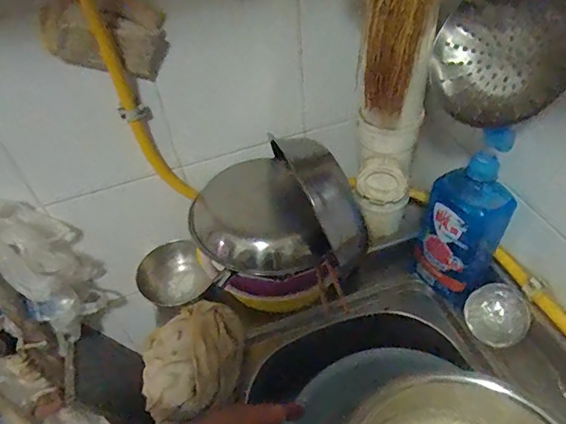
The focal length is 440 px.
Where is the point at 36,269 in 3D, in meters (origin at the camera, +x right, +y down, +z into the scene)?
(-0.345, 0.081, 0.616)

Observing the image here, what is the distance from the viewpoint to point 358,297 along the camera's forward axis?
662mm

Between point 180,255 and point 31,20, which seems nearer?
point 31,20

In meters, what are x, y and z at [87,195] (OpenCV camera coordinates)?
(-0.280, -0.024, 0.631)

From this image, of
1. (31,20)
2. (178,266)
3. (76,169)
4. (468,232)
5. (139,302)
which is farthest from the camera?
(139,302)

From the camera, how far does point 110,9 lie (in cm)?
46.2

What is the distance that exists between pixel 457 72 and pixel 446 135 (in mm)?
160

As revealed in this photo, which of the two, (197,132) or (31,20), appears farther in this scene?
(197,132)

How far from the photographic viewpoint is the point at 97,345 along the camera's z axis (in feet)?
2.741

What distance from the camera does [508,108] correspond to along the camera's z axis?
0.469m

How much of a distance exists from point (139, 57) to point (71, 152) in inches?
7.22

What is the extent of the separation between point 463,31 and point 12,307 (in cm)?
70.1

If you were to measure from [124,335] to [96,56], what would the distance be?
542mm

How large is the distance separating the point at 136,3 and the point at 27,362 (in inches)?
25.63

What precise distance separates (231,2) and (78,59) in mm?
199

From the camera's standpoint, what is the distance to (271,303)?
0.588m

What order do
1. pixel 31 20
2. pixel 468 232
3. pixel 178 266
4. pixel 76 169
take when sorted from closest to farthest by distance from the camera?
pixel 31 20 < pixel 468 232 < pixel 76 169 < pixel 178 266

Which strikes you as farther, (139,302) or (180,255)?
(139,302)

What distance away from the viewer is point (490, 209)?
55.6 cm

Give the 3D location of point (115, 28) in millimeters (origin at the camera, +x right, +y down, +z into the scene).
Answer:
(-182, -200, 481)

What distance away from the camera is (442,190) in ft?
1.942

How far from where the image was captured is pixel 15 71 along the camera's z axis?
51.8 centimetres

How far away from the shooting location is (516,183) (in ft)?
1.828
